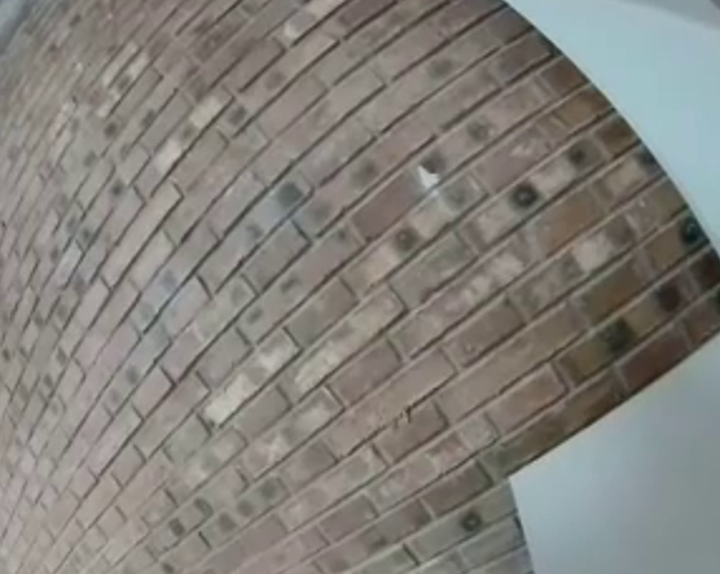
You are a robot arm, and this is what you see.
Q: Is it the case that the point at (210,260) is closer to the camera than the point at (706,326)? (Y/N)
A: N.
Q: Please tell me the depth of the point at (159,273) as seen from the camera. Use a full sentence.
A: The camera sees the point at (159,273) at a depth of 684 millimeters.
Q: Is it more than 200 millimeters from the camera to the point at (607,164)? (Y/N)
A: Y.
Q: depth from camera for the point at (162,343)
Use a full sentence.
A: By my estimate, the point at (162,343) is 674 millimeters from the camera.
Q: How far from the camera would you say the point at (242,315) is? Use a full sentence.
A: In camera coordinates, the point at (242,315) has a depth of 634 millimeters.
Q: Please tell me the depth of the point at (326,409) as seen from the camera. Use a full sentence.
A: Seen from the camera, the point at (326,409) lies at a depth of 586 millimeters.
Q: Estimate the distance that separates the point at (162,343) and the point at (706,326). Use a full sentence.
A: Measured point to point, the point at (162,343) and the point at (706,326) are 910 millimeters apart.
